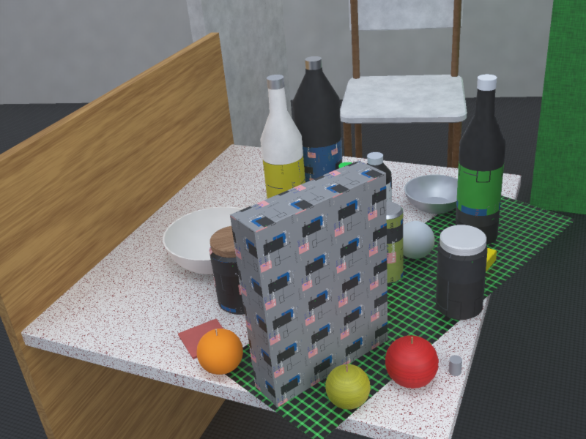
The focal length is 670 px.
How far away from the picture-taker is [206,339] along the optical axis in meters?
0.95

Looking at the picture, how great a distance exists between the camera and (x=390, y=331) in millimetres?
1024

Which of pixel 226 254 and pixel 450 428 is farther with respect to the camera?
pixel 226 254

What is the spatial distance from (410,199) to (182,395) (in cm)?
75.5

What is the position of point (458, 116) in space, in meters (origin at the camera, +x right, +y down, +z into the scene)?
(0.558, -0.348, 2.259)

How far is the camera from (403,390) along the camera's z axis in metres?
0.92

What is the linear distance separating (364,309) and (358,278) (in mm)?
58

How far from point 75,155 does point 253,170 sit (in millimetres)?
478

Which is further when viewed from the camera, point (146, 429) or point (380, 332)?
point (146, 429)

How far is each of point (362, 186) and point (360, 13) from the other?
6.057 ft

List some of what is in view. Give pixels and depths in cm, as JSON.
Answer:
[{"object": "box", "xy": [313, 277], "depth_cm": 85.3}, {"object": "cap", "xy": [455, 365], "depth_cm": 92.2}, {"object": "bottle", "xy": [280, 143], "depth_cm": 119.3}]

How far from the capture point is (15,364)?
2.04 metres

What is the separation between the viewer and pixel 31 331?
3.593 feet

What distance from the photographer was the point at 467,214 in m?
1.18

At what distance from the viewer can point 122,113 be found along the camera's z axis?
1261 mm

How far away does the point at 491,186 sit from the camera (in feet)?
3.75

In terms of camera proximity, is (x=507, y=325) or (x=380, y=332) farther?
(x=507, y=325)

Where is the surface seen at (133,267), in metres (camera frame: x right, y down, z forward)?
(-0.294, 0.089, 1.233)
